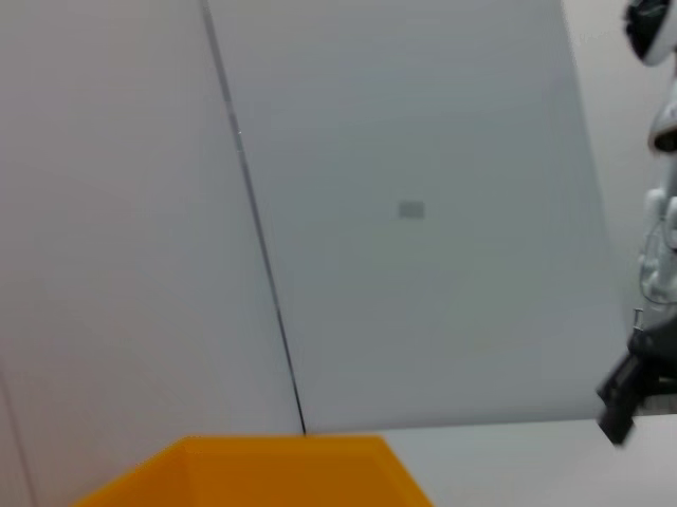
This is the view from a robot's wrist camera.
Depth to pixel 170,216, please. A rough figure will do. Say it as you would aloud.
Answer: Sixty-six centimetres
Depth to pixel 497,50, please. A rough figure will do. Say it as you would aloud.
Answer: Sixty-nine centimetres
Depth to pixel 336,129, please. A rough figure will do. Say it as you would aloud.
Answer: Seventy-six centimetres
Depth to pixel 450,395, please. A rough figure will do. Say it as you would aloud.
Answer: Seventy-seven centimetres
